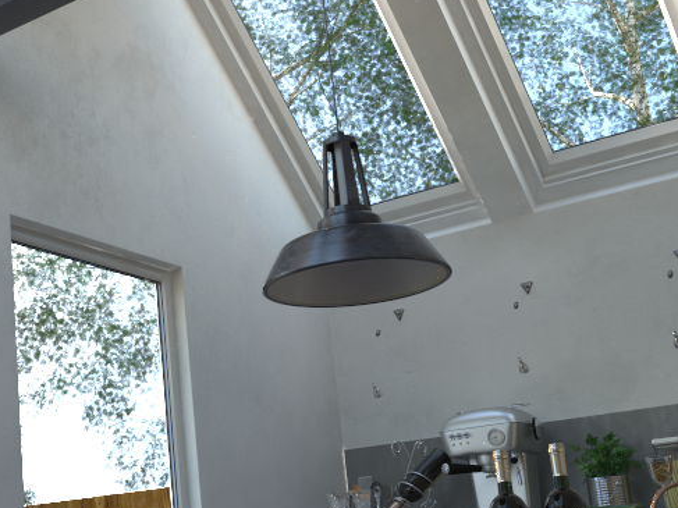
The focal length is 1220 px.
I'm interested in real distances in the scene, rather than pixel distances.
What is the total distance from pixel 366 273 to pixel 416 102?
2512 millimetres

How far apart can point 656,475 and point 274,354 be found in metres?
1.60

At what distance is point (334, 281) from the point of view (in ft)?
10.0

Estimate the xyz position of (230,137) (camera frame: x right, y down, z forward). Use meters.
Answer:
(-0.47, -0.51, 5.36)

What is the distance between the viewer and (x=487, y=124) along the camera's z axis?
17.2 feet

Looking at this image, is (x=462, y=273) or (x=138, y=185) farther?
(x=462, y=273)

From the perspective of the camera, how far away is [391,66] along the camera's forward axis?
538cm

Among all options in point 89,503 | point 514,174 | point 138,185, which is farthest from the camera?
point 514,174

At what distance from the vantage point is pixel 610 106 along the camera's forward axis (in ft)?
17.2

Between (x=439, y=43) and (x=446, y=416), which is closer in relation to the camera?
(x=439, y=43)

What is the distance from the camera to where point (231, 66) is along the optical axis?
5453mm

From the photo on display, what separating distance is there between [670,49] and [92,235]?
2.34 meters

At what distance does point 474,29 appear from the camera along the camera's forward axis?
5.11m

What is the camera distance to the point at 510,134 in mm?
5329

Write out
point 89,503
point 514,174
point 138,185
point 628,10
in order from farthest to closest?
point 514,174
point 628,10
point 138,185
point 89,503

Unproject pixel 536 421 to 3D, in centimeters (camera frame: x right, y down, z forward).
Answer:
(75, 66, 499)

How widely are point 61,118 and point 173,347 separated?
994mm

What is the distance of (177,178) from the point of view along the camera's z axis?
4.91 m

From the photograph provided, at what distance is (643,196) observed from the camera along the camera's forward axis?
17.1 ft

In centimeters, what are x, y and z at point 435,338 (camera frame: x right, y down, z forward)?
(40, 38, 552)

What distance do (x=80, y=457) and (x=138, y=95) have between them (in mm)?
1507

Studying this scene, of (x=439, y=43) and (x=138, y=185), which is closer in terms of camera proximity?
(x=138, y=185)

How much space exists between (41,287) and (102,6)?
124 cm
